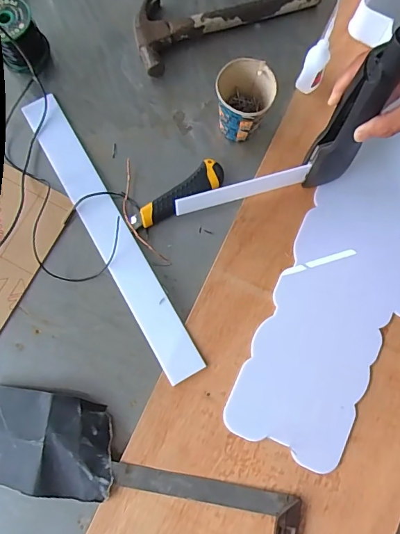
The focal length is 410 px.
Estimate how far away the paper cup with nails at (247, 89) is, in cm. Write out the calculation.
Endpoints: (244, 57), (244, 141)
Physical size ≈ 11.5 cm
Size in pixels = 141 − 57 = 84 px
Distance from the camera = focal length × physical size ÷ size in pixels = 410 × 11.5 ÷ 84 = 56.1 cm
